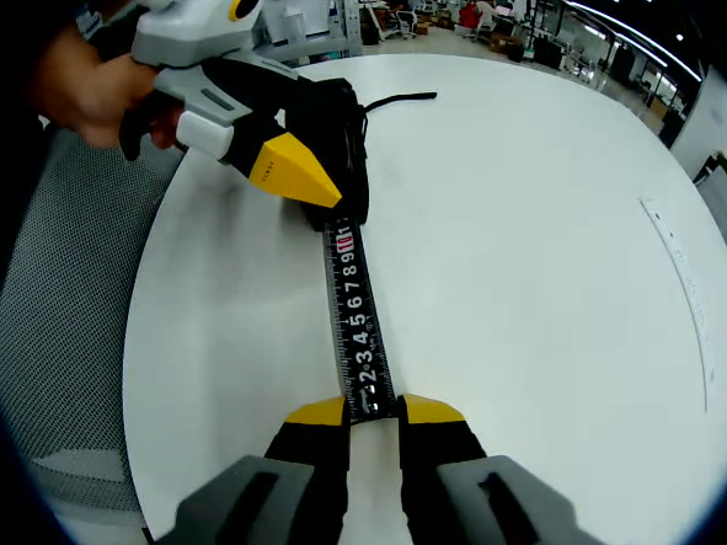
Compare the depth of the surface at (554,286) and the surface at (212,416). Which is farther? the surface at (554,286)
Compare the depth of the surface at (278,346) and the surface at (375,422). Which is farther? the surface at (278,346)
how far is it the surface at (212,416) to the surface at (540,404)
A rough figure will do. roughly 19 centimetres
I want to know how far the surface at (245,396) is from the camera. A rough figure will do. roughly 13 centimetres
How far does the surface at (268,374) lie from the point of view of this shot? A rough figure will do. roughly 13 centimetres
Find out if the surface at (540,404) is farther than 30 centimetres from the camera no
